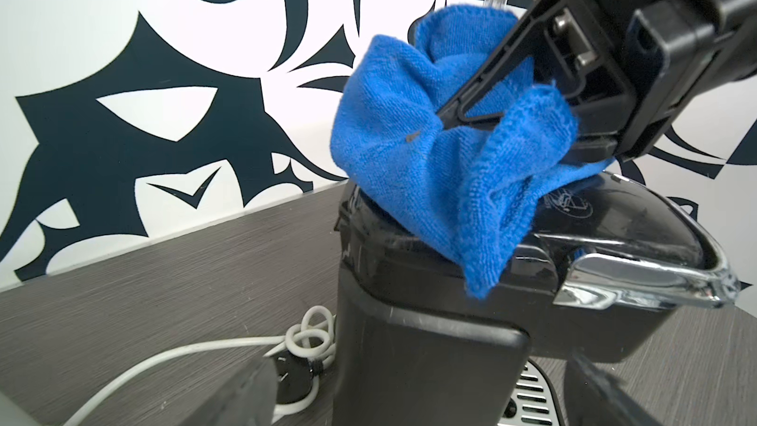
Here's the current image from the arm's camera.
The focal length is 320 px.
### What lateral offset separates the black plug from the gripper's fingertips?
left 10.6 centimeters

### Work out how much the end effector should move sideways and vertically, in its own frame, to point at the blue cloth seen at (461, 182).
right 1.9 centimeters; up 3.7 centimeters

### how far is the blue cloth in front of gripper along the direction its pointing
5.1 centimeters

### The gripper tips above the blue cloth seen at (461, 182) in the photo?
no

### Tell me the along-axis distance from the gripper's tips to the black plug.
12.7 centimeters

